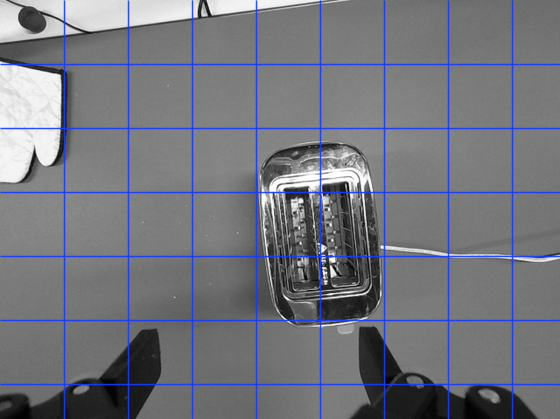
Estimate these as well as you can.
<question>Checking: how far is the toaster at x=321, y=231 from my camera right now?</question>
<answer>From the viewpoint of this photo, the toaster at x=321, y=231 is 17.8 inches away.</answer>
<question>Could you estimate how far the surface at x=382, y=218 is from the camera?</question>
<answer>In this image, the depth of the surface at x=382, y=218 is roughly 24.6 inches.</answer>
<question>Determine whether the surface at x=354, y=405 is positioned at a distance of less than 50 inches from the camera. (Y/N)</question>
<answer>Y</answer>
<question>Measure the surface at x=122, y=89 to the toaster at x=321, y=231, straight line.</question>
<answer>Going straight from the surface at x=122, y=89 to the toaster at x=321, y=231 covers 18.7 inches.</answer>
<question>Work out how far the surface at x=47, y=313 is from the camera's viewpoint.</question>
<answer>The distance between the lens and the surface at x=47, y=313 is 25.3 inches.</answer>
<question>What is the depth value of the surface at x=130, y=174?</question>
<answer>The distance from the camera to the surface at x=130, y=174 is 25.0 inches.</answer>
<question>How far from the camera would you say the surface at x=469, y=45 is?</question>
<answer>Seen from the camera, the surface at x=469, y=45 lies at a depth of 24.2 inches.</answer>
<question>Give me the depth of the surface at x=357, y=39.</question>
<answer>In camera coordinates, the surface at x=357, y=39 has a depth of 24.5 inches.</answer>
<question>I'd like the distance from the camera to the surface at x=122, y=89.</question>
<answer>Seen from the camera, the surface at x=122, y=89 lies at a depth of 25.0 inches.</answer>
